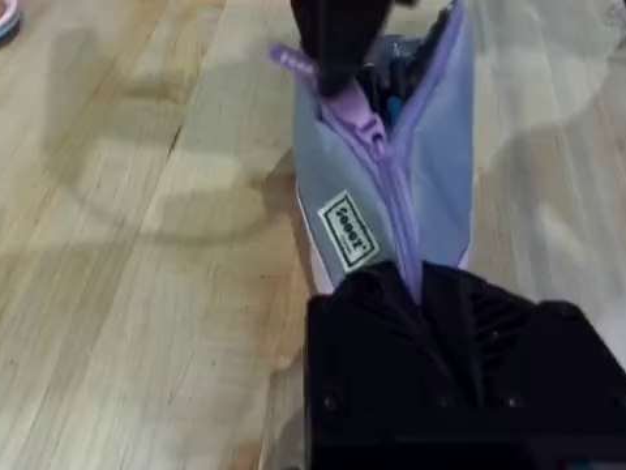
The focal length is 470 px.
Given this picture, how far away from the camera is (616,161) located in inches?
14.29

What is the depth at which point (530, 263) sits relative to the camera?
0.989 feet

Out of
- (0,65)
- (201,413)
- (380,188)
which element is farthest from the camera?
(0,65)

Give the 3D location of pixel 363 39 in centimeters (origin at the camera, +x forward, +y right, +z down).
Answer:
(20.4, 2.1, -8.3)

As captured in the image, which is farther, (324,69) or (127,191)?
(127,191)

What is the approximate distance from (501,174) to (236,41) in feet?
0.745

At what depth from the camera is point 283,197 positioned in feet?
0.994

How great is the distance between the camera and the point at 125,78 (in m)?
0.340

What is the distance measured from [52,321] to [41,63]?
0.670 feet

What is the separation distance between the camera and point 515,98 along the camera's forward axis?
0.386 metres

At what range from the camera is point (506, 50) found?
1.381ft

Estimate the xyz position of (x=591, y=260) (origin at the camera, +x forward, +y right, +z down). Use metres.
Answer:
(0.309, 0.178, 0.016)

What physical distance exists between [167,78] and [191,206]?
116mm

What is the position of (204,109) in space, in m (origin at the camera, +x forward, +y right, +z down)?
(0.335, -0.077, -0.089)

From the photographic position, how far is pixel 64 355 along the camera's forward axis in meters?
0.232

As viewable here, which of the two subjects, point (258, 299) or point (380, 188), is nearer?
point (380, 188)

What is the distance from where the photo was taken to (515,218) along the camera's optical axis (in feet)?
1.049

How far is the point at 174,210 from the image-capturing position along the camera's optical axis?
0.286 m

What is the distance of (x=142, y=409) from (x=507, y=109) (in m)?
0.335

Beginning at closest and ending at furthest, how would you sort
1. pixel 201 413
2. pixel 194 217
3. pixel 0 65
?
1. pixel 201 413
2. pixel 194 217
3. pixel 0 65

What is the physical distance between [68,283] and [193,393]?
0.092 metres

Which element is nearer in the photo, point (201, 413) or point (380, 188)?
point (380, 188)

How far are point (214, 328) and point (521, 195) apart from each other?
22.4cm
